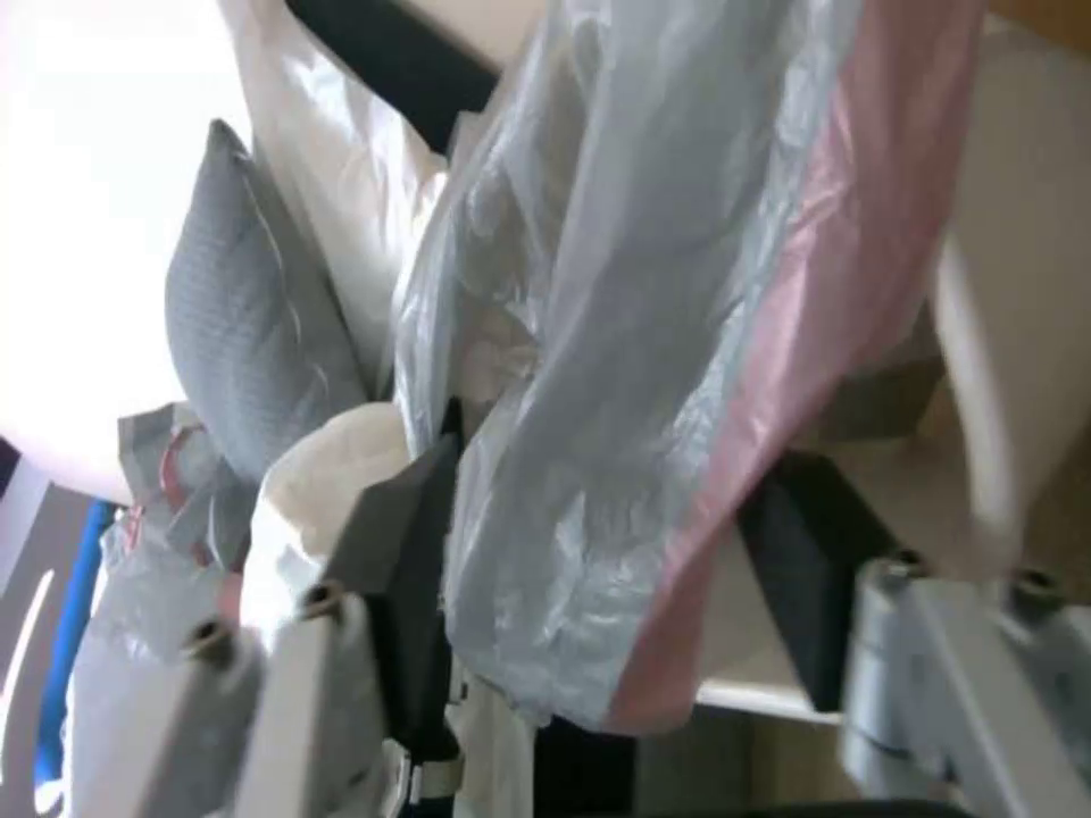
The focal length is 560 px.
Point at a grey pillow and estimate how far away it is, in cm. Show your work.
Position in the image: (256, 331)
Opposite edges: (169, 341), (311, 257)
Span in pixels = sqrt((311 - 169)**2 + (341 - 257)**2) = 165 px
True span ~ 20.7 cm
Distance = focal length * true span / span in pixels = 560 * 20.7 / 165 = 70.3 cm
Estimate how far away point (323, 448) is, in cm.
45.1
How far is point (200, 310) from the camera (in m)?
0.67
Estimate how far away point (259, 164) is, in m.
0.68
